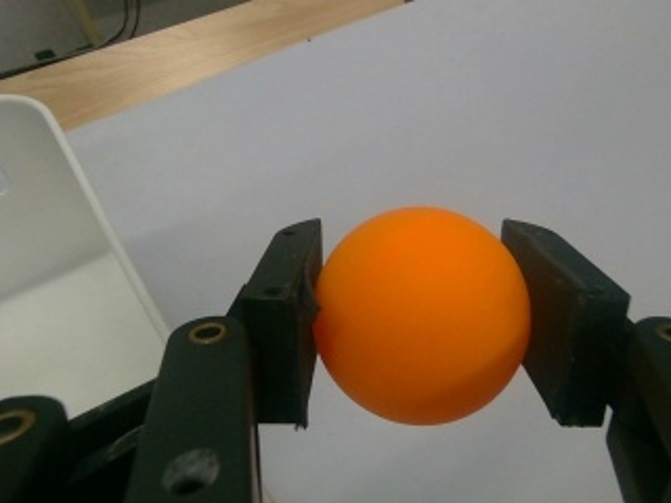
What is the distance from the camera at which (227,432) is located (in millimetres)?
54

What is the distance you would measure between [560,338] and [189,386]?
0.060m

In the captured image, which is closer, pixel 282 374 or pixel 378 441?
pixel 282 374

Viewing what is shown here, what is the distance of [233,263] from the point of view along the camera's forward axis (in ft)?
0.861

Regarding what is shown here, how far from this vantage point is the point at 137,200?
0.938ft

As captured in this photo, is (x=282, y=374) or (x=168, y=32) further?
(x=168, y=32)

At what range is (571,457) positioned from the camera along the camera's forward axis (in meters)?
0.207

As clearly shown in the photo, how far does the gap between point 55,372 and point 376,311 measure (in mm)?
207

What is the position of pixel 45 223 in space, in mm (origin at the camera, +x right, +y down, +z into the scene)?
(-141, -14, 230)

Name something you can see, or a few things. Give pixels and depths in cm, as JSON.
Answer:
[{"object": "white bin", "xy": [24, 273], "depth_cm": 24.0}, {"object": "orange ball", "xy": [422, 315], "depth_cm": 7.9}]

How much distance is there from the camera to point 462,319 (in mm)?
78

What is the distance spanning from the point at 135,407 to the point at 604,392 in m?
0.077

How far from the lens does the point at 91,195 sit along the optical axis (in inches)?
6.28

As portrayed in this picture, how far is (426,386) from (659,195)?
0.299 metres

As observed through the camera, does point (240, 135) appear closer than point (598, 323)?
No

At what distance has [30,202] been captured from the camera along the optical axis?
220 millimetres

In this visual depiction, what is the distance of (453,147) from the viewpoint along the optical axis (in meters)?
0.310

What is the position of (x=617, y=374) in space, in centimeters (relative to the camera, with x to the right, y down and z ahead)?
(4.7, 2.1, 7.3)
